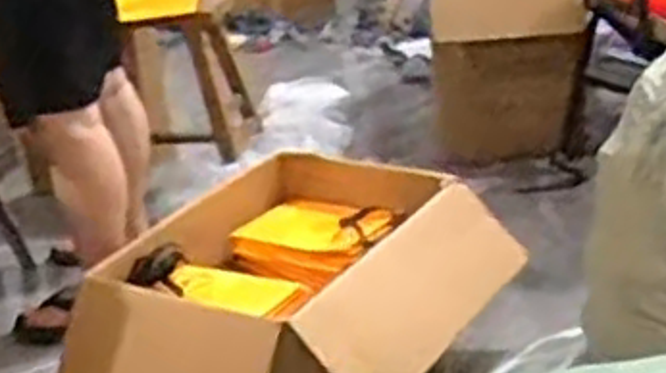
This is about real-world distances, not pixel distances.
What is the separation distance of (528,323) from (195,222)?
0.662 m

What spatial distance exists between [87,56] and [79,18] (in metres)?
0.088

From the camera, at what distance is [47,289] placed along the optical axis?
2.550 meters

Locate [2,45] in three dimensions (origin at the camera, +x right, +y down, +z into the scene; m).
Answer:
(-0.610, -0.262, 2.149)

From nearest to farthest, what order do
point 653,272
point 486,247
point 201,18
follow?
point 653,272 < point 486,247 < point 201,18

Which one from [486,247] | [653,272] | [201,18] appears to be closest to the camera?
[653,272]

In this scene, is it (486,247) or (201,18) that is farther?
(201,18)

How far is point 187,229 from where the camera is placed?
2031mm

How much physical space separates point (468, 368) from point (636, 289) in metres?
0.517

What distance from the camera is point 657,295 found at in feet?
5.010

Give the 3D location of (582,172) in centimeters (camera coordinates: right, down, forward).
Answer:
(61.2, -3.7, 264.9)

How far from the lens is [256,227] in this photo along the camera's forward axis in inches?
83.84

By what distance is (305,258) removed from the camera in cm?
204.6

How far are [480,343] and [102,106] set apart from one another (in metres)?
0.855

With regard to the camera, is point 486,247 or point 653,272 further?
point 486,247

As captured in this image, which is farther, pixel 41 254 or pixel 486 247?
pixel 41 254

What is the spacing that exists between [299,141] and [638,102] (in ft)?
4.404

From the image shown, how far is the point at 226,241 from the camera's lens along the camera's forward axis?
2080 mm

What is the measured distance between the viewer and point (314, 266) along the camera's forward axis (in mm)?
2024

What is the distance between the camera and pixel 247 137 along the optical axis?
273.5 centimetres

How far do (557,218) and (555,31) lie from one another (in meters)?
0.575

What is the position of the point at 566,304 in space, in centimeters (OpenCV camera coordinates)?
(46.7, 23.7, 215.0)

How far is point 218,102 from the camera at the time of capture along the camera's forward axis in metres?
2.710
